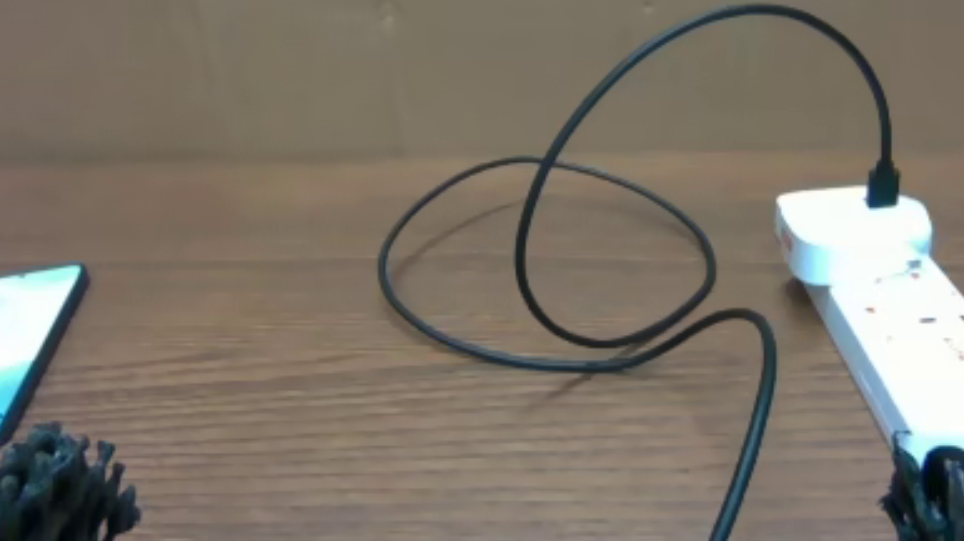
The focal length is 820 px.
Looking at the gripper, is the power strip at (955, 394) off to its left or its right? right
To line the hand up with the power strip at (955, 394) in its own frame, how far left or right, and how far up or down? right by 0.173 meters, down by 0.139 meters
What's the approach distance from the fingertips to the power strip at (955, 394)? 0.189 meters
